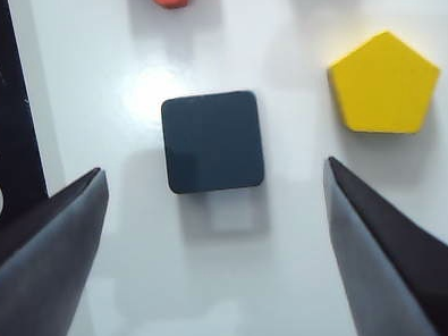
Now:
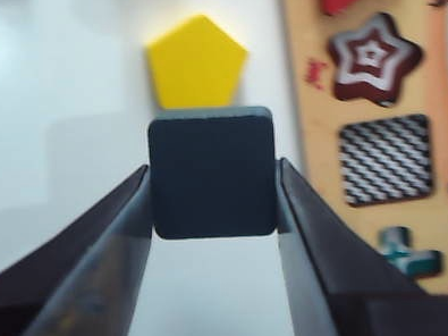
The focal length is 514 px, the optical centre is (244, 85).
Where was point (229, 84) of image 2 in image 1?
[421, 104]
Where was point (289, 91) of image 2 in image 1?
out of view
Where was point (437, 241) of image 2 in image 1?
out of view
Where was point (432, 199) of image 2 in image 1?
out of view
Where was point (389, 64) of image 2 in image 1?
out of view
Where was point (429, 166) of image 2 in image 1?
out of view
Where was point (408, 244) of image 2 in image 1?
out of view
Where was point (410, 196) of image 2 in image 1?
out of view
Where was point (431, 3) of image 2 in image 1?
out of view
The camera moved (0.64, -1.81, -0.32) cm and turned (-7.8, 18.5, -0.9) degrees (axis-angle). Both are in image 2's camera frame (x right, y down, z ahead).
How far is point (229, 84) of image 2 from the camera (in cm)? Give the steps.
Match in image 1: (421, 104)
Lens distortion: small
With the camera's turn undone = (421, 104) rotated by (7.8, -18.5, 0.9) degrees = (249, 35)
Parallax in y = 35 - 84 = -49 px
Pixels from centre = 35 - 85 = -50 px
Depth = (focal length · move down - pixels from centre · move ahead) / parallax = (514 · (-1.81) - (-50) · (-0.32)) / (-49) = (-930.34 - 16) / (-49) = -946.34 / (-49) = 19.3 cm
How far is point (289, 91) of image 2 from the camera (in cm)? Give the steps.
Match in image 1: out of view, so can't triangulate
Depth by eye ≈ 20.7 cm
